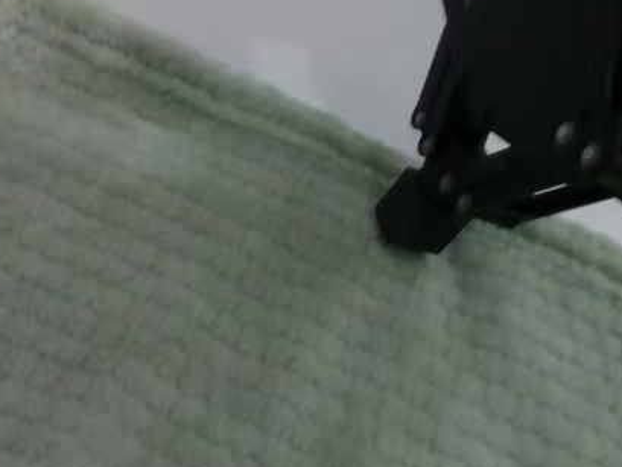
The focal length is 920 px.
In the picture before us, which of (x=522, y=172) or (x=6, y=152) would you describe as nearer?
(x=522, y=172)

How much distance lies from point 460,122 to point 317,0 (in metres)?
0.122

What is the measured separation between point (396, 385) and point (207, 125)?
3.95 inches

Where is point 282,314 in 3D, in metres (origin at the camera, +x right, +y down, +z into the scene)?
(-0.008, 0.022, 0.250)

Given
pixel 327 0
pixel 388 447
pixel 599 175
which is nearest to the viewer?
pixel 599 175

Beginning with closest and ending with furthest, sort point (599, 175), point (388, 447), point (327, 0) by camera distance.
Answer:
point (599, 175), point (388, 447), point (327, 0)

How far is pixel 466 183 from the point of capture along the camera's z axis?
0.755ft

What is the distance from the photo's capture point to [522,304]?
269mm

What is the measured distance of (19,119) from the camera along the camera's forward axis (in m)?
0.269

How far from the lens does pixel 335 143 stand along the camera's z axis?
289 mm

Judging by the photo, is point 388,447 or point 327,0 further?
point 327,0

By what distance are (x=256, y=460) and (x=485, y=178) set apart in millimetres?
87

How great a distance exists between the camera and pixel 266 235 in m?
0.264

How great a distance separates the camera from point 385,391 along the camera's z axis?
243 mm

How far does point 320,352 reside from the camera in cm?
24.5

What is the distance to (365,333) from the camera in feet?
0.827

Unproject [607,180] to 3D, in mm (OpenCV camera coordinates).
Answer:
(58, -10, 190)

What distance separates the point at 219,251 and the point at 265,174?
3.4 centimetres

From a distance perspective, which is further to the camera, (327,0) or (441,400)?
(327,0)

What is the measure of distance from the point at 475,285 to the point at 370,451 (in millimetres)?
64

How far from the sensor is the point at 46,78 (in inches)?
11.06

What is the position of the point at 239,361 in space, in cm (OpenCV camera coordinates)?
(-1.8, 3.3, 23.9)

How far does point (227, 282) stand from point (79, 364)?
47 millimetres
